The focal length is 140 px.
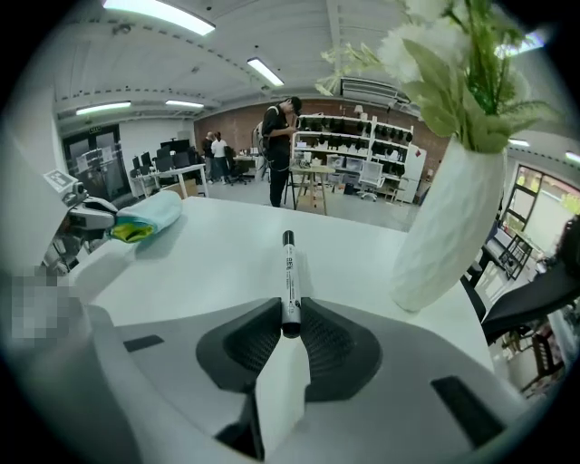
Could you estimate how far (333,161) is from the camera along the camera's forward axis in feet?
10.112

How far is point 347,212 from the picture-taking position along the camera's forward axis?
2327 millimetres

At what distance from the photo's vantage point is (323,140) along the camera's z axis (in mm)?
3067

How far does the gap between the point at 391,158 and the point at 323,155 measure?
1.745 m

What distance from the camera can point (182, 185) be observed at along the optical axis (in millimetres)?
2021

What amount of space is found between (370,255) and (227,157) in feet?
14.805

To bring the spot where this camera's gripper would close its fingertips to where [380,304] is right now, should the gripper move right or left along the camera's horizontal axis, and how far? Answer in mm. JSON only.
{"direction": "right", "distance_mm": 116}

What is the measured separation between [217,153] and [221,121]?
6.091 feet

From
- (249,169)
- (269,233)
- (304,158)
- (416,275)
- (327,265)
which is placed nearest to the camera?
(416,275)

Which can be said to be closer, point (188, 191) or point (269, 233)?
point (269, 233)

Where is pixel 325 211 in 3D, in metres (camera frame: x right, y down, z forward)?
(0.538, -0.313, 2.063)

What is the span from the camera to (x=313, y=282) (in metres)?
0.174

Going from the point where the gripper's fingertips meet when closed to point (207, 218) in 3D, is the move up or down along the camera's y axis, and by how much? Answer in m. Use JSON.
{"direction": "up", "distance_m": 0.087}

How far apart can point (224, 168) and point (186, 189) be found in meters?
1.875

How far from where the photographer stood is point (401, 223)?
2.081m

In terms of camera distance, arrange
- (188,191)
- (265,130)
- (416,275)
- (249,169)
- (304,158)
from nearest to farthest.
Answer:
(416,275)
(265,130)
(304,158)
(188,191)
(249,169)

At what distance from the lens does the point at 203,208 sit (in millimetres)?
376

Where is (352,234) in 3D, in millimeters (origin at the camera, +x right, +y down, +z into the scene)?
(126, 5, 269)

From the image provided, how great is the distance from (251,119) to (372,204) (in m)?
4.422

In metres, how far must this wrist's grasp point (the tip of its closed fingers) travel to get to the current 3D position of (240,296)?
0.075

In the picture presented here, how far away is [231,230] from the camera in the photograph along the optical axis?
0.277m

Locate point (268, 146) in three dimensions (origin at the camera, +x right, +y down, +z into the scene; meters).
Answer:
(-0.268, -1.045, 1.510)

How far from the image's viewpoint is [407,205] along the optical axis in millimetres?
2956

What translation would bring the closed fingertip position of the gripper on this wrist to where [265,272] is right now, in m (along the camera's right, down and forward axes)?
(-0.028, 0.003, 0.080)

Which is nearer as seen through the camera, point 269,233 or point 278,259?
point 278,259

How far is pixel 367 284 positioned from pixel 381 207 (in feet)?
10.549
